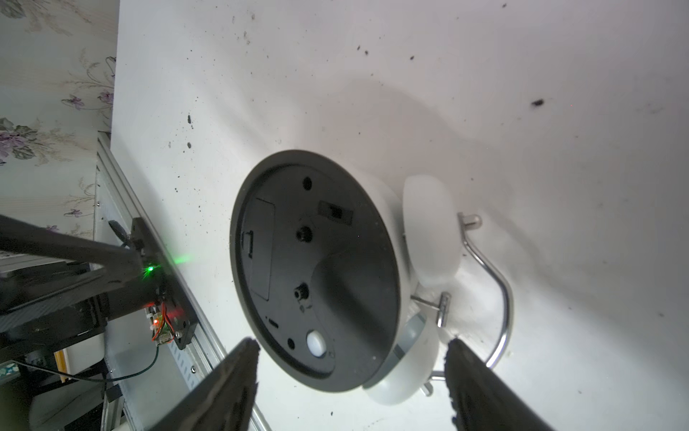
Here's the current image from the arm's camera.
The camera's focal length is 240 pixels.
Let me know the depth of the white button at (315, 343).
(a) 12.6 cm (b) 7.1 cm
a
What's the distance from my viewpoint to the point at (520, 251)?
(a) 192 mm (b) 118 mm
b
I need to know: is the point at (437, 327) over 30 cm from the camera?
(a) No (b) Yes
a
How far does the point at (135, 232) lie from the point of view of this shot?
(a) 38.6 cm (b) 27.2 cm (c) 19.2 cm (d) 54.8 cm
a
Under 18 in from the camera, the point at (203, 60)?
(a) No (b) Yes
b
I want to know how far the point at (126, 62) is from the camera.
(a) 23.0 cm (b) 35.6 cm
b
